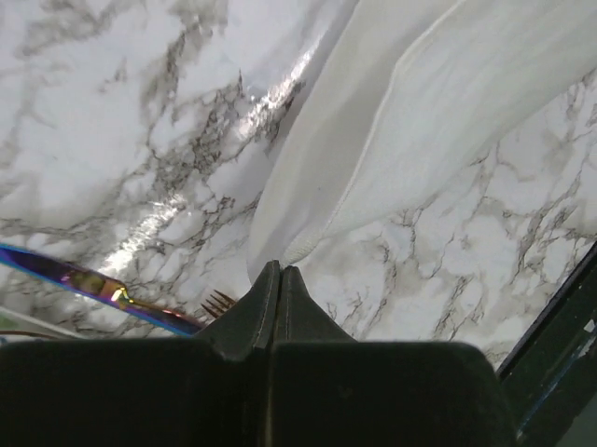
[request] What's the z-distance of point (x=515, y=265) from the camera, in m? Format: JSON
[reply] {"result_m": 0.411}
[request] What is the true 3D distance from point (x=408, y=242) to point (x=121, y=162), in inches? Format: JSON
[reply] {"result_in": 10.8}
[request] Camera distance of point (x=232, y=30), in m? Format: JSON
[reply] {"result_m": 0.306}
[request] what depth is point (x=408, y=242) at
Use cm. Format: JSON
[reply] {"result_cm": 37.0}
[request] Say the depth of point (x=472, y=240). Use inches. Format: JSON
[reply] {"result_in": 15.4}
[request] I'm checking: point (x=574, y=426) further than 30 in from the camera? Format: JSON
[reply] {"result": false}
